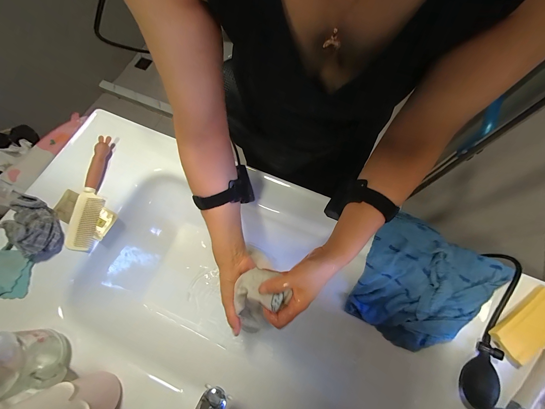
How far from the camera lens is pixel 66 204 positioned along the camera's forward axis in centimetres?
45.9

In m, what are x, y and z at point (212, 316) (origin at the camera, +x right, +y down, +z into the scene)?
(-0.126, 0.233, 0.497)

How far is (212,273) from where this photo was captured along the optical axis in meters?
0.536

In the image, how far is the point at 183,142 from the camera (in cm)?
32.4

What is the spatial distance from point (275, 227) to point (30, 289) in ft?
1.469

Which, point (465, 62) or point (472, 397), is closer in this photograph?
point (465, 62)

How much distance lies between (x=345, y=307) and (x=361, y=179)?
0.979ft

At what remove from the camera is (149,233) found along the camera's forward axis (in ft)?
1.681

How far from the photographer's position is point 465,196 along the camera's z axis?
79.0 centimetres

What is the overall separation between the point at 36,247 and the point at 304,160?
49.1 cm

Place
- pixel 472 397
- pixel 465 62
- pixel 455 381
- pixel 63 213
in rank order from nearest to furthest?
pixel 465 62 < pixel 472 397 < pixel 455 381 < pixel 63 213

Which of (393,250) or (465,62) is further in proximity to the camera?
(393,250)

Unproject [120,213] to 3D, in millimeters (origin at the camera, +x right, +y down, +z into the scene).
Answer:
(-304, 18, 475)

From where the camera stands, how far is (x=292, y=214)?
482 millimetres

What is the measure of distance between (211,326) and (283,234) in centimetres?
24.1

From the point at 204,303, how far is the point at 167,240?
160 millimetres

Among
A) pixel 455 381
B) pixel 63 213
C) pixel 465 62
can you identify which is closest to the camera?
pixel 465 62

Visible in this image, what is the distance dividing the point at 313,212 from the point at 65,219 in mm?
476

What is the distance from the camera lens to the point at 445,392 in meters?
0.374

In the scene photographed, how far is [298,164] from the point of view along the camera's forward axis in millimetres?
475

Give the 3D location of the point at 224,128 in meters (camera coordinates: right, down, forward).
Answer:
(-0.068, -0.108, 0.339)

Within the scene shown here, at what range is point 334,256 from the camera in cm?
32.1
